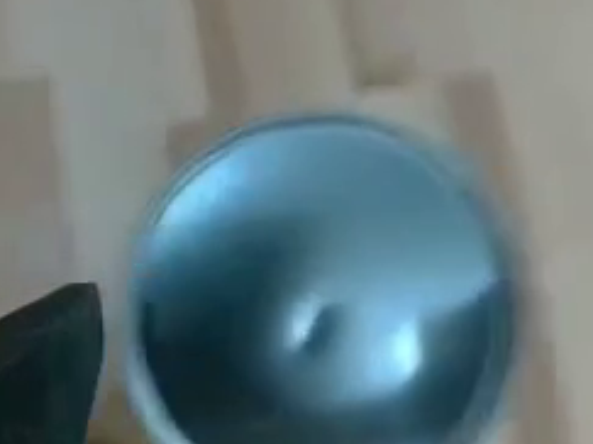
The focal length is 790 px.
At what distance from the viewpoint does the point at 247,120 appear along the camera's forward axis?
0.232 m

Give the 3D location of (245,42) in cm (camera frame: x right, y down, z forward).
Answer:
(-1.5, -5.3, 23.5)

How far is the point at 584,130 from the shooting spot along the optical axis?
24.1 cm

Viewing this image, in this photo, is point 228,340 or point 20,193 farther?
point 20,193

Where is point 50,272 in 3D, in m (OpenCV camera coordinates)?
(-0.068, 0.014, 0.222)

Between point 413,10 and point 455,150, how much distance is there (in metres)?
0.045

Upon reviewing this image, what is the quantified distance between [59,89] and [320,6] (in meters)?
0.081

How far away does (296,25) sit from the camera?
9.33 inches

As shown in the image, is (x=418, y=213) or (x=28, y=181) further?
(x=28, y=181)

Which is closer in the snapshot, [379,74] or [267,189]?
[267,189]

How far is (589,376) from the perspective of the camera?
0.231 metres

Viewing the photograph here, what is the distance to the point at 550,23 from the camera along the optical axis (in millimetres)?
244

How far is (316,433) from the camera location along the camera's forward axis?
0.132 meters

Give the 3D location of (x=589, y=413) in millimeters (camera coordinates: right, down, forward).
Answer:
(85, 55, 230)

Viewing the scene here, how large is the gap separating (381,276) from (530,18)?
145 mm

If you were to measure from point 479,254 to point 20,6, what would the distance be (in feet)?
0.531

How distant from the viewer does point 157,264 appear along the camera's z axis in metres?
0.132

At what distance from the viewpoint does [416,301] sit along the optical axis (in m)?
0.133

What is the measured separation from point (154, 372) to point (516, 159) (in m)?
0.145

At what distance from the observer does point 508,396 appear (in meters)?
0.228
